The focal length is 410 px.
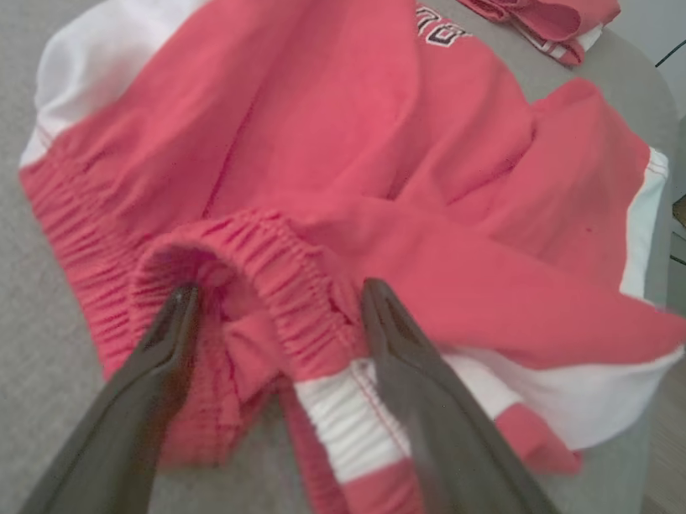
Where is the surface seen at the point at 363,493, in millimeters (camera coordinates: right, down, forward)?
(3, 43, 79)

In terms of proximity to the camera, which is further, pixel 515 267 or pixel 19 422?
pixel 515 267

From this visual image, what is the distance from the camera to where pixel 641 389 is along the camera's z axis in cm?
12.5

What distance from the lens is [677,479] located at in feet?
2.197

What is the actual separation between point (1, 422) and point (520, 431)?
0.373ft

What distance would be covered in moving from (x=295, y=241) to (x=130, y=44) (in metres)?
0.067

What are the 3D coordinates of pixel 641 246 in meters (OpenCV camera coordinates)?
(0.138, -0.006, 0.212)

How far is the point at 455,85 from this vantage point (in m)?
0.153

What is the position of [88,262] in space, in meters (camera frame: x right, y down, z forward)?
(-0.063, 0.002, 0.094)

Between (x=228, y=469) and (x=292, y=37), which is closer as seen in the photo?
(x=228, y=469)

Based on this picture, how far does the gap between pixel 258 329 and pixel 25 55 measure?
0.508ft

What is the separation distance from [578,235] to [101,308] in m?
0.174

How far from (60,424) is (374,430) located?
2.76 inches

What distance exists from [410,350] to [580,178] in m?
0.116

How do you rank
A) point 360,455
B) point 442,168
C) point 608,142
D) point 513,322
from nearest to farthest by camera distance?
point 360,455 → point 513,322 → point 442,168 → point 608,142

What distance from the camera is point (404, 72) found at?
13.7 centimetres

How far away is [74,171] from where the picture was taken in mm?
90

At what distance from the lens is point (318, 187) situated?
0.381 feet

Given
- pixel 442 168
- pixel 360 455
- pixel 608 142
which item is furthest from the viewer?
pixel 608 142

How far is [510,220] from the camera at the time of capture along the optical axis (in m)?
0.137

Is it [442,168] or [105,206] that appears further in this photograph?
[442,168]

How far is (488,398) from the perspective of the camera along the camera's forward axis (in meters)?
0.098

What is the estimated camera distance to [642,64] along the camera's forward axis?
16.12 inches
